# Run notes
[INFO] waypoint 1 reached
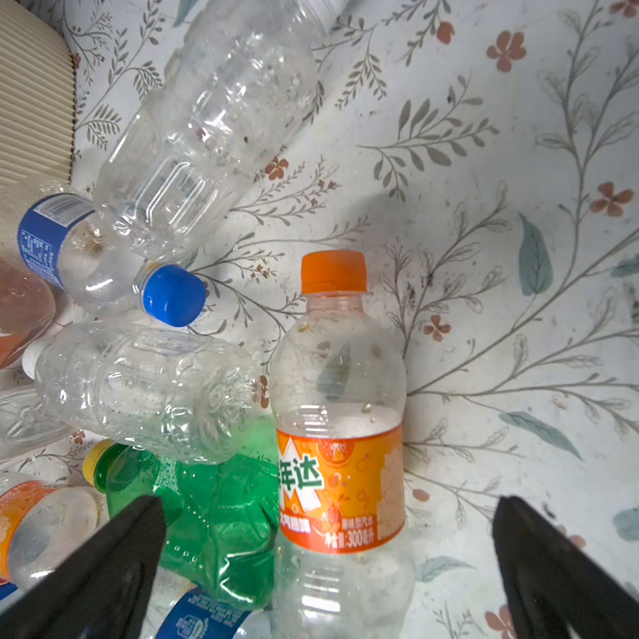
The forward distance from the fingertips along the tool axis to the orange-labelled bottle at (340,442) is 41 mm.
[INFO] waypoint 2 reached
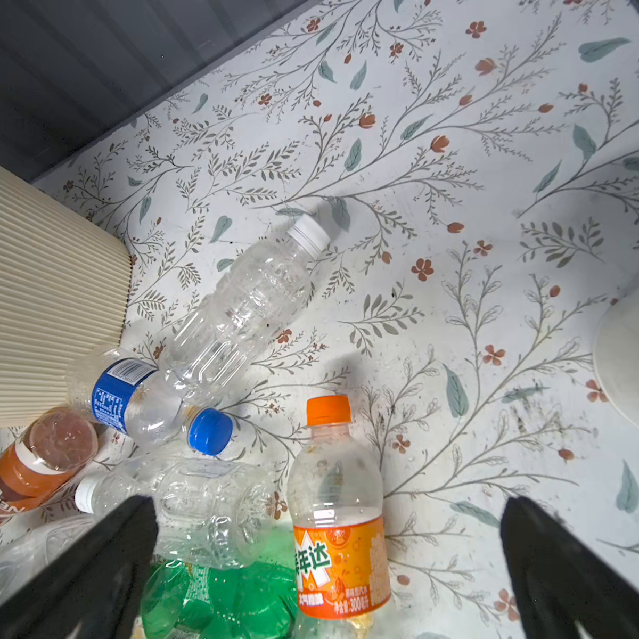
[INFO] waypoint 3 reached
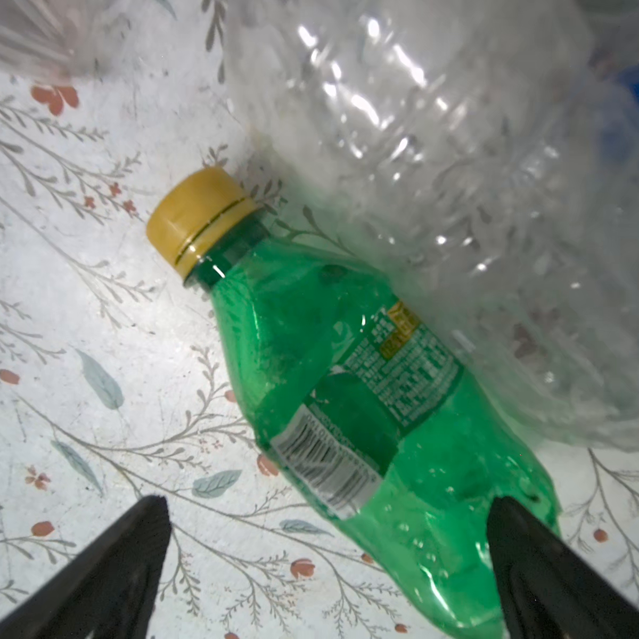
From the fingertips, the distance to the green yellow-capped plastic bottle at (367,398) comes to 31 mm.
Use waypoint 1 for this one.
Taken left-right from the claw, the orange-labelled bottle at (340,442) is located 6 mm to the right.
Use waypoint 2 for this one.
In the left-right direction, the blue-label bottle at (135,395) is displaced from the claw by 148 mm to the left.
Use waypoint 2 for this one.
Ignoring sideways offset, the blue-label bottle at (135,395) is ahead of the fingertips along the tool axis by 162 mm.
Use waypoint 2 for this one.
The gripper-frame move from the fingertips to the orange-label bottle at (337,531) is 7 mm to the right, 110 mm down and 69 mm forward.
